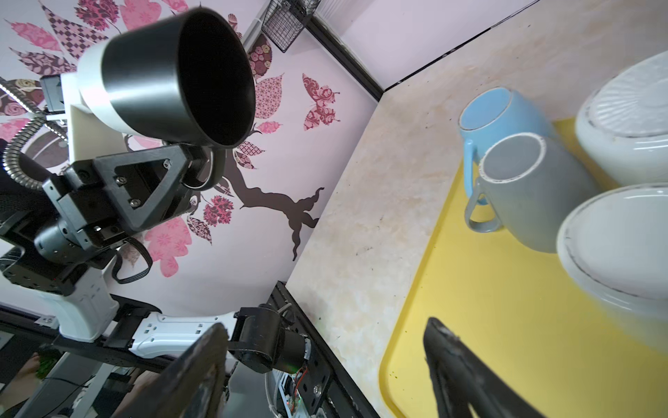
From the lens, the surface at (x=544, y=140) is about 195 millimeters away.
Measured from the camera, the farther of the surface at (x=151, y=102) and the surface at (x=180, y=405) is the surface at (x=151, y=102).
In camera coordinates, the surface at (x=499, y=198) has a depth of 220 millimeters.
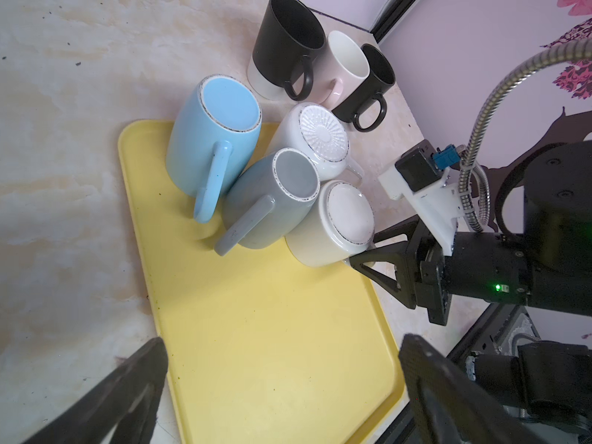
From the lens, the surface at (x=371, y=384) is about 324 millimeters away.
Measured from the camera, the farther of the surface at (x=181, y=81) and the surface at (x=235, y=213) is the surface at (x=181, y=81).
In camera coordinates, the surface at (x=47, y=163) has a depth of 210 millimeters.
